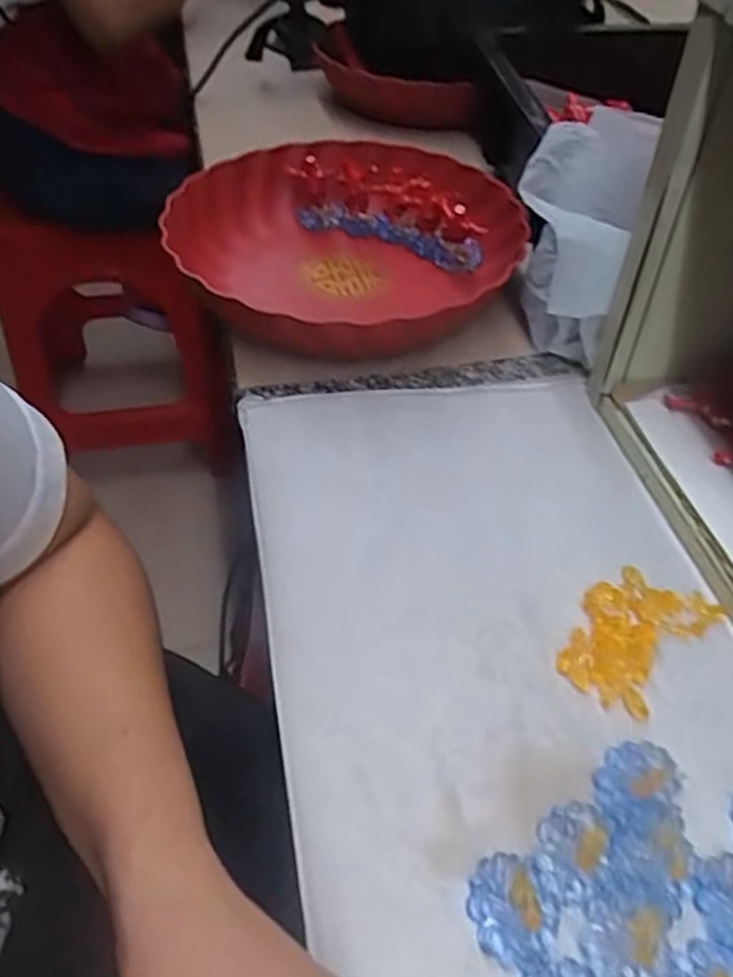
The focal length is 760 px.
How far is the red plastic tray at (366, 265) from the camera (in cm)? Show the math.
Edge pixels: (160, 241), (528, 241)
Physical size ≈ 26.1 cm
Apparent size = 528 − 160 = 368 px
Distance = focal length × physical size ÷ apparent size = 760 × 26.1 ÷ 368 = 53.9 cm
